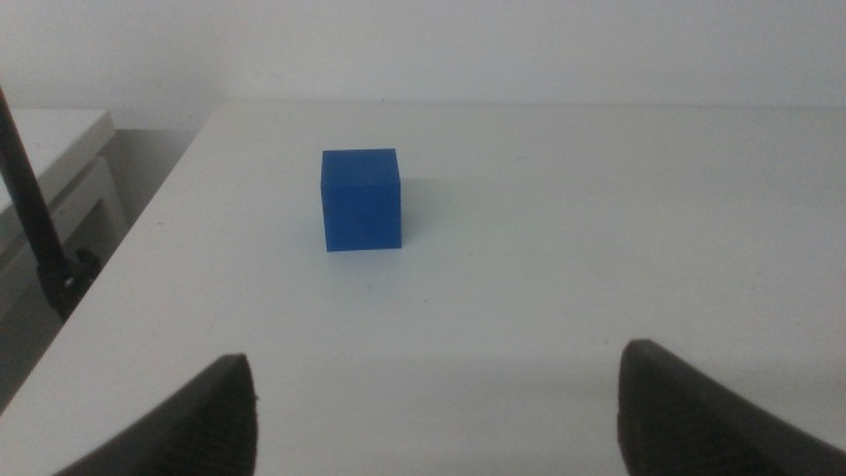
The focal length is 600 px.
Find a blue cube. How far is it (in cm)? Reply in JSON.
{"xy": [362, 198], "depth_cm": 37.9}
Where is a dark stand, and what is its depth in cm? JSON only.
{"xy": [32, 210], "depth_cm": 43.2}
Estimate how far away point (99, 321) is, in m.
0.345
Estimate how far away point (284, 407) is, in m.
0.295
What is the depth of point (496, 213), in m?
0.447
